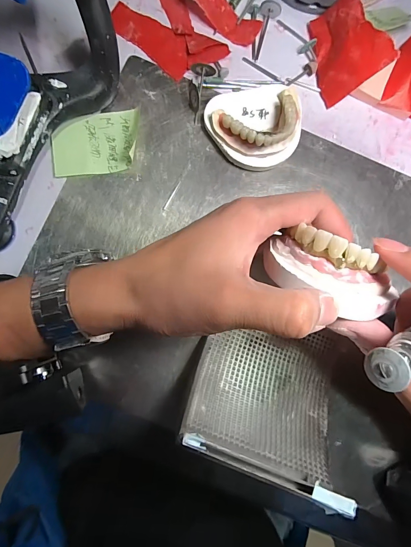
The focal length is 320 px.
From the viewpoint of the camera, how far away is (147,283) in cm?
15.5

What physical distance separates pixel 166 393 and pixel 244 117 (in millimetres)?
225

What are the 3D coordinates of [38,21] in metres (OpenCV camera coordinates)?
(-0.139, -0.210, 0.255)

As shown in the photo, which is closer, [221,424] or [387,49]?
[221,424]

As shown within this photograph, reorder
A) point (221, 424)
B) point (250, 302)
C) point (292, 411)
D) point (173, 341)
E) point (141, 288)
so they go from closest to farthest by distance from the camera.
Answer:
point (250, 302) → point (141, 288) → point (221, 424) → point (292, 411) → point (173, 341)

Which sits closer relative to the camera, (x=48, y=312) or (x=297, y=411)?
(x=48, y=312)

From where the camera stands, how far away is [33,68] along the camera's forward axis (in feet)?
0.825

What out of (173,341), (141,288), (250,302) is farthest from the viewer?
(173,341)

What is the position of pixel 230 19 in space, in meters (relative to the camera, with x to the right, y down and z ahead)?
(0.022, -0.220, 0.265)

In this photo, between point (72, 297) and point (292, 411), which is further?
point (292, 411)

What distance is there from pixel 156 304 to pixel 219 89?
0.205 meters

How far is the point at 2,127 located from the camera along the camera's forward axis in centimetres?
19.6

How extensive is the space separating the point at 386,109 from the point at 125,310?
0.913ft

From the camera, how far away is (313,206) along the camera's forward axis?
0.540 feet

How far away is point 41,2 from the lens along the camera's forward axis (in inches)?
10.03

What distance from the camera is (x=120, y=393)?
9.42 inches

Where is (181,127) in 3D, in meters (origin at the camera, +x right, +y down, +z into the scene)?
(-0.020, -0.121, 0.257)

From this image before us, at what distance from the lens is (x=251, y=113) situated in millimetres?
252

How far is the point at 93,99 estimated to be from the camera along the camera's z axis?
23.7cm

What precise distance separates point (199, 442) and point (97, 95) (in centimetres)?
24.7

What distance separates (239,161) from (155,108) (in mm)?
84

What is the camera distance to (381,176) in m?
0.267

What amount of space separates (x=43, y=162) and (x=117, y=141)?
0.060m
